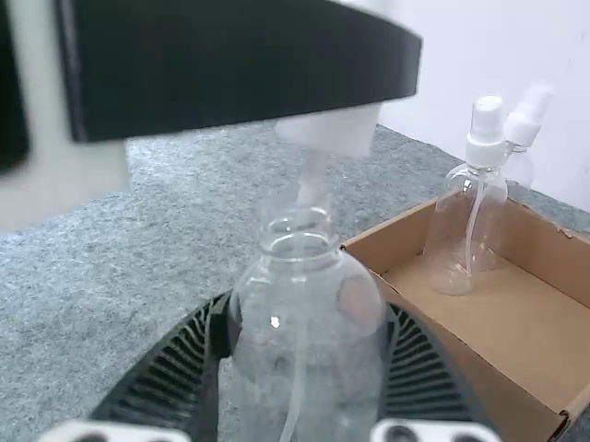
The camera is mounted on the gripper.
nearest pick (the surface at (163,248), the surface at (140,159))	the surface at (163,248)
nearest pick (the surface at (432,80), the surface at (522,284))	the surface at (522,284)
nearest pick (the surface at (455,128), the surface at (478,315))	the surface at (478,315)
